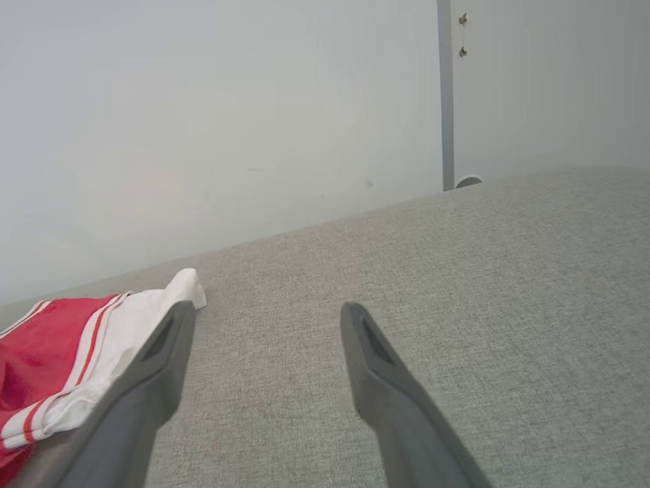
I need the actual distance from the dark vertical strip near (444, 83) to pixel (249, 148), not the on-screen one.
25.9 centimeters

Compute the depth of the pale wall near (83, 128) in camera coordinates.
45.8 centimeters

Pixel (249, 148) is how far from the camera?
50.4 centimeters

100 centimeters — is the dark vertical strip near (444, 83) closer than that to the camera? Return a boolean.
True

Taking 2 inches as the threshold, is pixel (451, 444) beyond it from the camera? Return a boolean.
True

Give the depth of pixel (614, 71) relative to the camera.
59.9 centimeters

